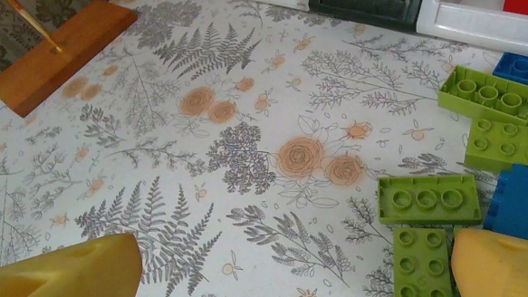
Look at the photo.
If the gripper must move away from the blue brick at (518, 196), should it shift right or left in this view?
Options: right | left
left
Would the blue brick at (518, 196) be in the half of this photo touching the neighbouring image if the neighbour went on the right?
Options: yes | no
yes
